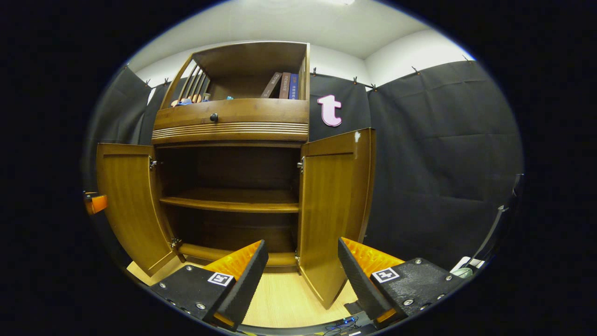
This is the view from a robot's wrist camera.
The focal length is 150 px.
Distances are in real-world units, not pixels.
Euclidean distance point (x=393, y=253) to point (x=205, y=155)	151.0 cm.
point (x=299, y=101) distance from lens	43.2 cm.
Euclidean point (x=225, y=241)–point (x=369, y=178)	77.9 cm.
point (x=393, y=253) distance to camera	80.5 cm.
